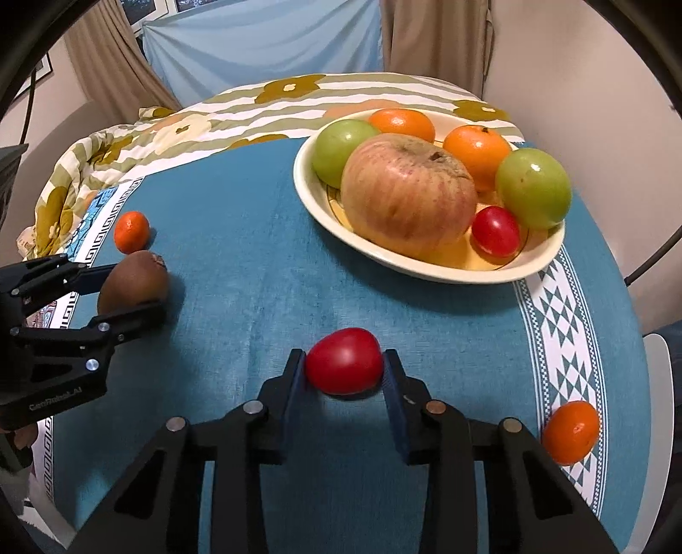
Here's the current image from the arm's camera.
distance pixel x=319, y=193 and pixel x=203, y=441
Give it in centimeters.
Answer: 15.4
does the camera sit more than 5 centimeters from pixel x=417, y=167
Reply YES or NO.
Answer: YES.
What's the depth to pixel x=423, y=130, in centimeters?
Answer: 16.5
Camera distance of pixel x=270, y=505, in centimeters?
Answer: 9.5
